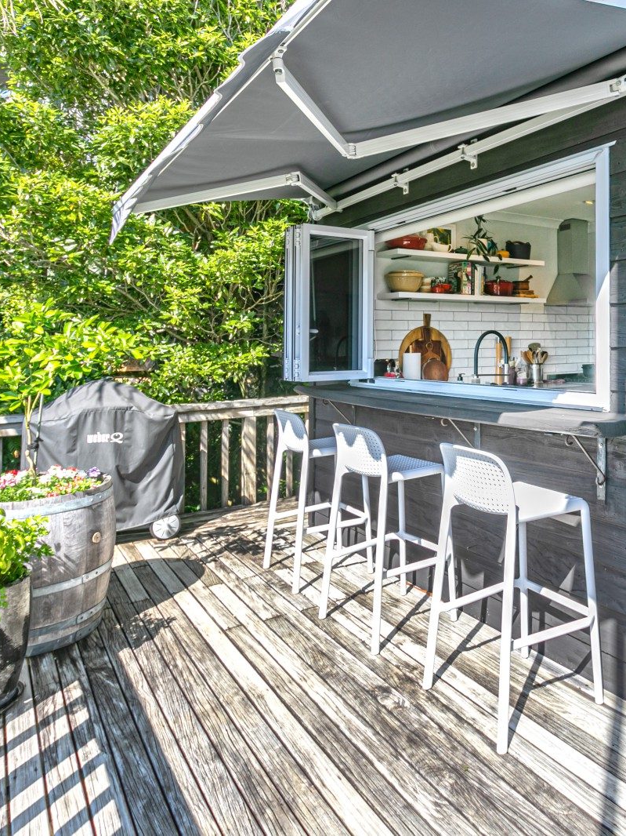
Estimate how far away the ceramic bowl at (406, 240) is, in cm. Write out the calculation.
Edge pixels: (385, 241), (427, 243)
Actual span ~ 29.1 cm
Span in the image = sqrt((427 - 385)**2 + (243 - 241)**2) = 42 px
Focal length ~ 670 px
Depth = focal length * actual span / span in the image = 670 * 29.1 / 42 = 464.2 cm
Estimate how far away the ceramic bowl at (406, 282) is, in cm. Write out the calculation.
Edge pixels: (384, 277), (423, 277)
Actual span ~ 28.4 cm
Span in the image = 423 - 384 = 39 px
Depth = focal length * actual span / span in the image = 670 * 28.4 / 39 = 487.9 cm
